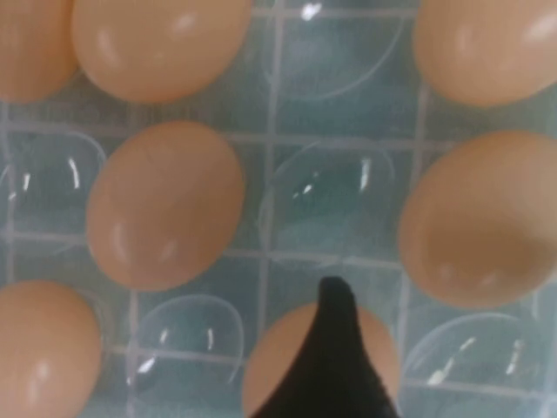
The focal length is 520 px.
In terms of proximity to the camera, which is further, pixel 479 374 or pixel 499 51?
pixel 479 374

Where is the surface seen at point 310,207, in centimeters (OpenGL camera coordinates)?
(1.3, 0.3, -18.1)

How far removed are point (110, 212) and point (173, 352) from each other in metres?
0.065

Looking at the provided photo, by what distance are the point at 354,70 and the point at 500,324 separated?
9.7cm

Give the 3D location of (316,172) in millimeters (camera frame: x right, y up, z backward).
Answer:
(15, 14, -179)

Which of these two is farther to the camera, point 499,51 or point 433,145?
point 433,145

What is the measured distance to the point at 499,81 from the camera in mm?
142

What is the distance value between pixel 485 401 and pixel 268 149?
0.113 meters

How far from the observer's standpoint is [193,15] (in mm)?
147

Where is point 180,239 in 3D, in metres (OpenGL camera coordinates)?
(-0.027, -0.007, -0.157)

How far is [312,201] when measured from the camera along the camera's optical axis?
181 mm

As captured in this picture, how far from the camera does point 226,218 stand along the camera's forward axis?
0.163 metres

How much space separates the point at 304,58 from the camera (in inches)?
6.93

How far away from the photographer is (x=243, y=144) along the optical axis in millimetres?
183

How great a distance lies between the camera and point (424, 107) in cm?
17.1

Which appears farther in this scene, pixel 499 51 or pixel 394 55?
pixel 394 55

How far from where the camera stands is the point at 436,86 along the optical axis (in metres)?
0.155

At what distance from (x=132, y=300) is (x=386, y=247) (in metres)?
0.095

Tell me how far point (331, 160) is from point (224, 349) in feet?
0.258

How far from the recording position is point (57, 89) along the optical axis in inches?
7.33
